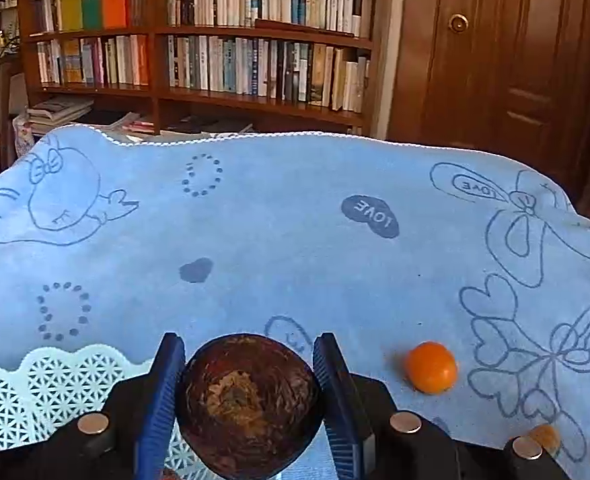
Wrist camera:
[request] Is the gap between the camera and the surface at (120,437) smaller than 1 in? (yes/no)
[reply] no
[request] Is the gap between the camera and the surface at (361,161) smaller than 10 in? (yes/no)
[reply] no
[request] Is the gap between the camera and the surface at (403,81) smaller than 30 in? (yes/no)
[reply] no
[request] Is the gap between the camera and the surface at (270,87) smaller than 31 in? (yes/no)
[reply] no
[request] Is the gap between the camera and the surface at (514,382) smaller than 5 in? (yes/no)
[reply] no
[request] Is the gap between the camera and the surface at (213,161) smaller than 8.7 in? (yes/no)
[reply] no
